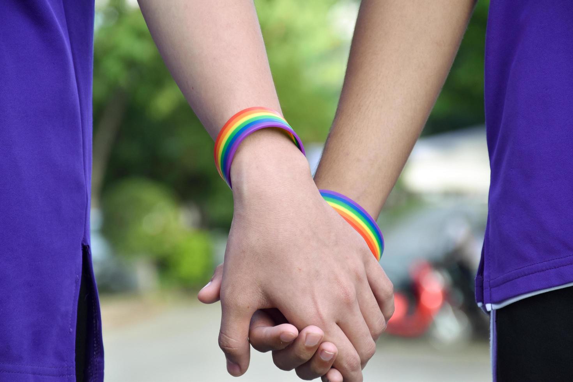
**Question:** Find the depth of the rainbow wristband near (244, 130). In m, please. Reply in plain English.
**Answer:** The distance between the lens and the rainbow wristband near (244, 130) is 0.734 metres.

**Question:** depth of point (543, 273)
In m, please. Reply in plain English.
**Answer:** The distance between the lens and point (543, 273) is 0.656 metres.

**Question:** How far back from the lens is point (557, 202), in m? Reply in plain English.
**Answer:** The depth of point (557, 202) is 0.660 metres.

**Question:** i need the depth for point (531, 248)
In m, please. Reply in plain English.
**Answer:** The estimated depth of point (531, 248) from the camera is 0.666 metres.

**Question:** Compute the norm of the vector from the rainbow wristband near (244, 130) to point (571, 301). In m, please. Reply in plain English.
**Answer:** The distance separating the rainbow wristband near (244, 130) and point (571, 301) is roughly 0.270 metres.

**Question:** In this image, is point (571, 301) over 0.48 metres away from the camera? (yes/no)
**Answer:** yes

**Question:** For the log: distance between point (543, 273) and point (557, 202), in m? Reply in plain English.
**Answer:** Between point (543, 273) and point (557, 202), the distance is 0.050 metres.

